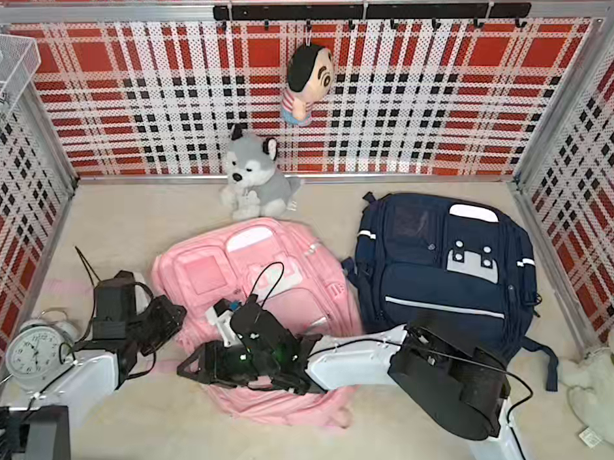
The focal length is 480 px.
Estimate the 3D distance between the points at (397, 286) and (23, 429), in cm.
72.0
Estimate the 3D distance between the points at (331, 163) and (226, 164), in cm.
35.6
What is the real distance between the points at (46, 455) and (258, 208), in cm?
72.7
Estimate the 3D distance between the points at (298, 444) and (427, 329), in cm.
40.5
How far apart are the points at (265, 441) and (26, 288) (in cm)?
64.7
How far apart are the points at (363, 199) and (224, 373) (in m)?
0.59
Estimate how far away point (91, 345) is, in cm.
67.1
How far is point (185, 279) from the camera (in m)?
0.95
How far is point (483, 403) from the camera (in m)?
0.51
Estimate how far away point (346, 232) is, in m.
1.13
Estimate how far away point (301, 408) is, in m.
0.81
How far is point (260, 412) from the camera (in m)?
0.81
